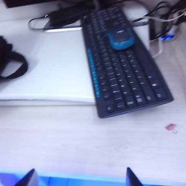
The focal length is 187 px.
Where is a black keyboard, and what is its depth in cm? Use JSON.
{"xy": [125, 68], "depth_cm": 41.6}
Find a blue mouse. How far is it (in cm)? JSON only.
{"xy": [119, 37], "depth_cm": 44.6}
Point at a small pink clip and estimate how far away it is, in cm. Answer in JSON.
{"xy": [171, 128], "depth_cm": 38.3}
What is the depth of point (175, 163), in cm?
33.5
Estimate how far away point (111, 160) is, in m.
0.36
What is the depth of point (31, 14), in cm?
78.1
